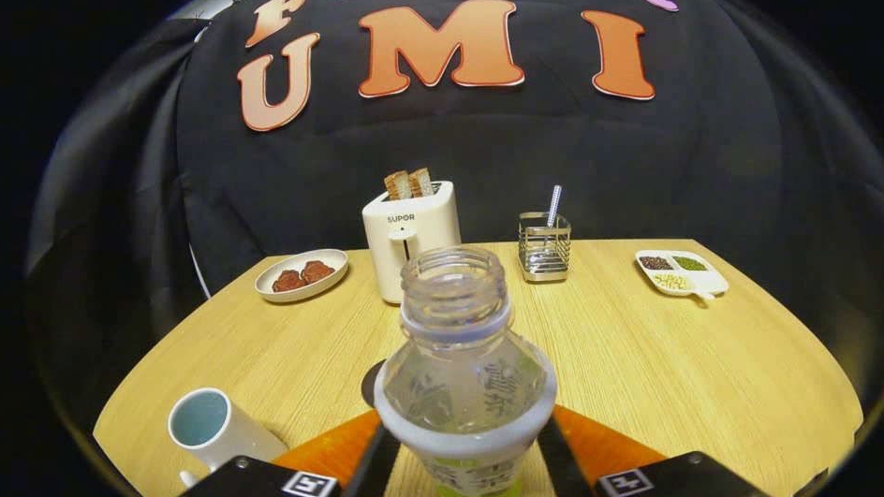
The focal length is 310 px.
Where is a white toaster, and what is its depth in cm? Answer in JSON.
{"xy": [409, 224], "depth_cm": 37.3}
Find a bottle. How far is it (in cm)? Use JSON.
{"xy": [467, 381], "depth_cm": 9.1}
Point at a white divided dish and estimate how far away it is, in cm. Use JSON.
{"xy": [709, 283], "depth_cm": 39.0}
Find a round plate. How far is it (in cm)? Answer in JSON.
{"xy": [331, 256], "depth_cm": 59.9}
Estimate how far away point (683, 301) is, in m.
0.38
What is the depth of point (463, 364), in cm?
9.1
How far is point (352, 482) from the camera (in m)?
0.07
